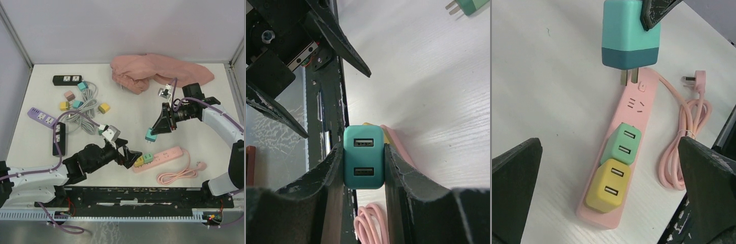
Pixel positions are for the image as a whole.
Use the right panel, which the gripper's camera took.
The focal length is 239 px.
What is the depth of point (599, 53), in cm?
38.4
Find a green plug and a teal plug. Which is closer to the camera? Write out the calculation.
Green plug: pixel (622, 143), depth ≈ 23.1 cm
Teal plug: pixel (630, 32), depth ≈ 15.5 cm
Comparison: 15.5 < 23.1
Closer: teal plug
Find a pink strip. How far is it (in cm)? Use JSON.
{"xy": [635, 103], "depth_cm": 32.3}
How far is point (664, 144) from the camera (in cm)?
34.4
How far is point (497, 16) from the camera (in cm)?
34.2
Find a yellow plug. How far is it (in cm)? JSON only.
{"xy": [609, 186], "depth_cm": 20.7}
